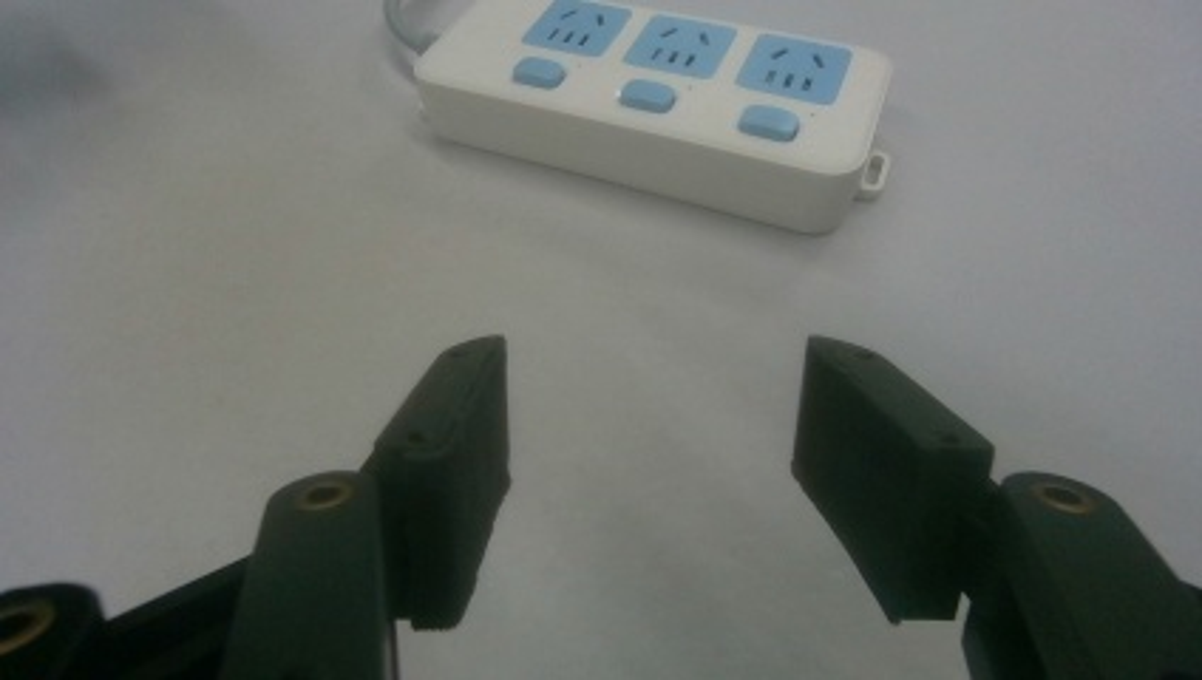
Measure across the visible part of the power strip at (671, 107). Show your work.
Actual size ≈ 16.3 cm
Endpoints: (423, 58), (870, 148)
Size in pixels = √((870 - 423)² + (148 - 58)²) = 456 px
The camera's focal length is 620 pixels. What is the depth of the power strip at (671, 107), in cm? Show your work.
Distance from the camera = focal length · actual size / size in pixels = 620 · 16.3 / 456 = 22.2 cm
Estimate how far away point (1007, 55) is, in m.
0.262
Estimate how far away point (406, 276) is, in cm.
21.3
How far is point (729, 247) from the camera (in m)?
0.211
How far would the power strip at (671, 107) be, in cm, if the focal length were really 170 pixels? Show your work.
Distance from the camera = focal length · actual size / size in pixels = 170 · 16.3 / 456 = 6.1 cm
